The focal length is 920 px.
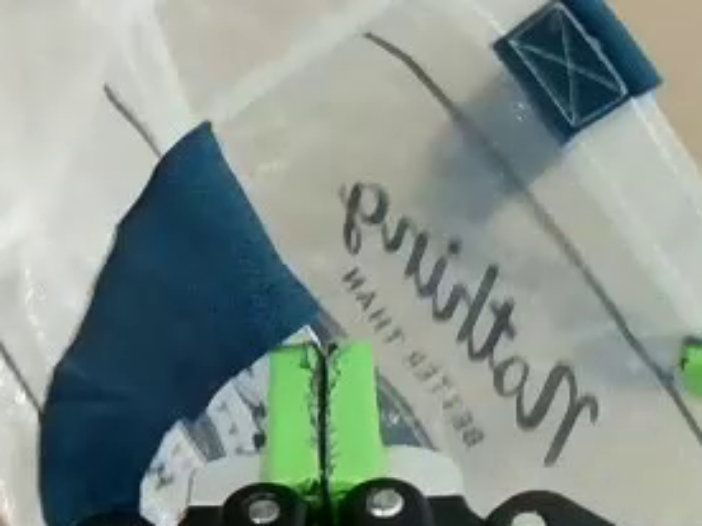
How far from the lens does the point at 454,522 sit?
115mm

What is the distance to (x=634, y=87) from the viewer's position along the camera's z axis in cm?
28.2

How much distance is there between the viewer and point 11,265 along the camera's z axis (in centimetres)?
38.3

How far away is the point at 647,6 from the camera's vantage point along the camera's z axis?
0.640 metres

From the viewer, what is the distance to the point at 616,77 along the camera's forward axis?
0.283m

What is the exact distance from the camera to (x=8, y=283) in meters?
0.384
